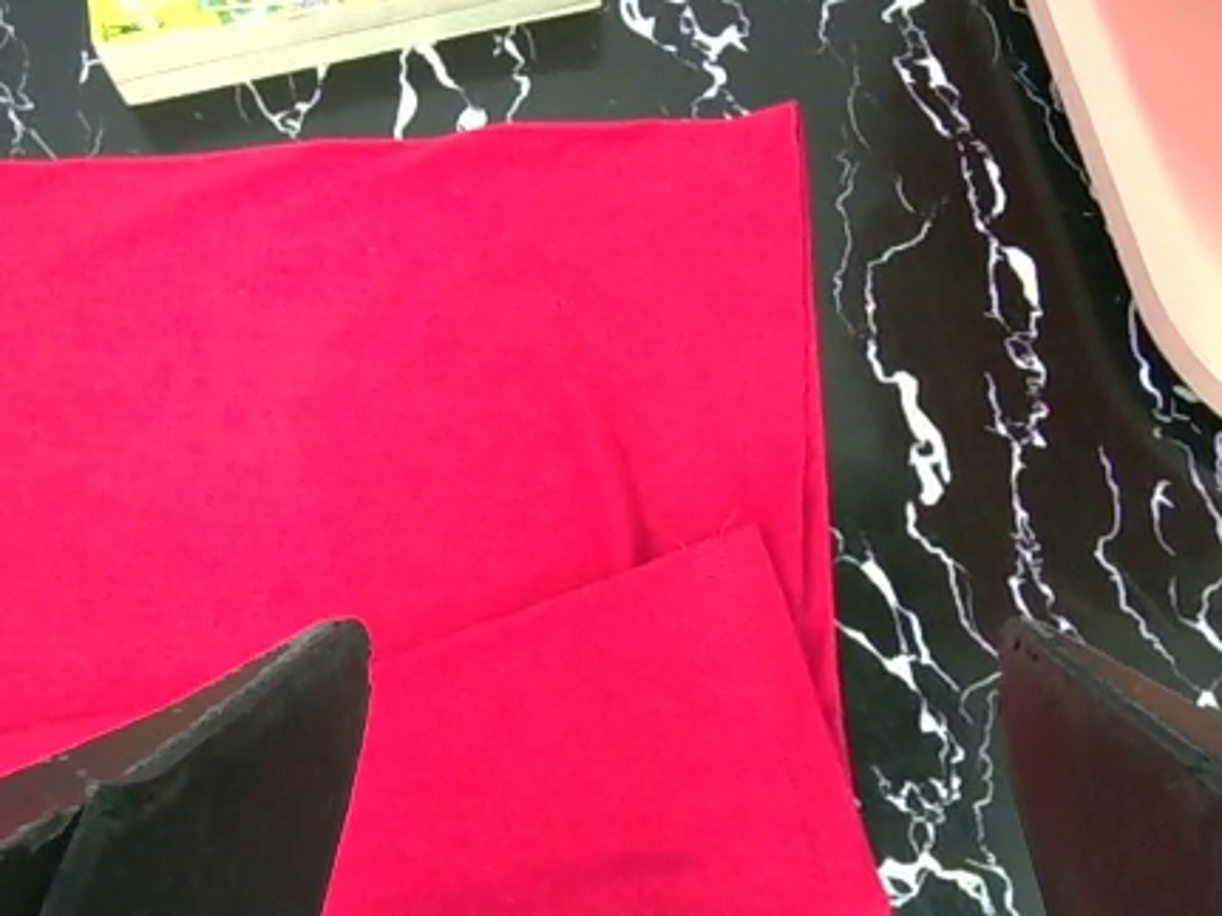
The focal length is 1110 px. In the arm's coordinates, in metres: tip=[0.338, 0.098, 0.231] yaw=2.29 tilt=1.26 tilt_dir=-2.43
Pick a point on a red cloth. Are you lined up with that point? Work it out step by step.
Red cloth: pixel (469, 392)
Where the gripper would land if lowered vertically: (676, 829)
Gap right in the image ≈ -0.073 m
Gap up in the image ≈ 0.152 m
Image right, in the arm's axes = (cos(yaw), sin(yaw)) = (cos(2.29), sin(2.29)) = (-0.659, 0.752)
Image up, in the arm's axes = (-sin(yaw), cos(yaw)) = (-0.752, -0.659)
Move = gap right × image right + gap up × image up = -0.073 × (-0.659, 0.752) + 0.152 × (-0.752, -0.659) = (-0.066, -0.155) m
Target = tip + move = (0.338, 0.098) + (-0.066, -0.155) = (0.272, -0.057) m
Length of the move = √((-0.066)² + (-0.155)²) = 0.168 m
Lined up (within 0.02 m)? 0.168 ≥ 0.02, so no
